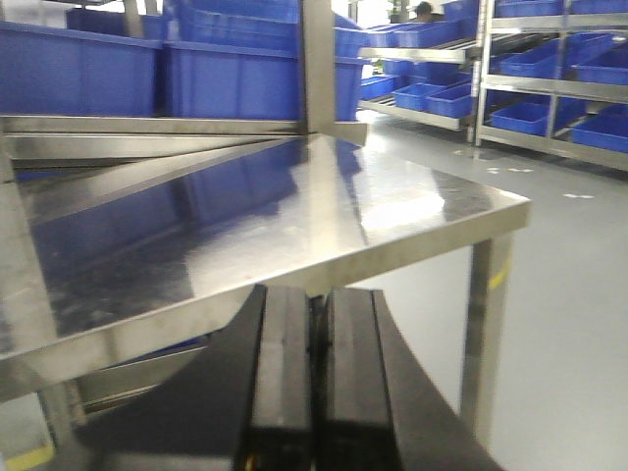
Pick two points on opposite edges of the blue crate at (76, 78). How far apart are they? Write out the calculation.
Physical size ≈ 14.6 cm
Edge pixels: (74, 114), (80, 31)
Size in pixels = √((80 - 74)² + (114 - 31)²) = 83 px
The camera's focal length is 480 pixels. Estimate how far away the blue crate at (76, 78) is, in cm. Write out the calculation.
Depth = focal length × physical size / size in pixels = 480 × 14.6 / 83 = 84.4 cm
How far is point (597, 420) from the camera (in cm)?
119.4
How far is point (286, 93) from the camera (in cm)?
106.6
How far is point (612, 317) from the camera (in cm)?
159.9
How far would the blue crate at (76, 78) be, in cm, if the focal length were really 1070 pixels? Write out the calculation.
Depth = focal length × physical size / size in pixels = 1070 × 14.6 / 83 = 188.2 cm
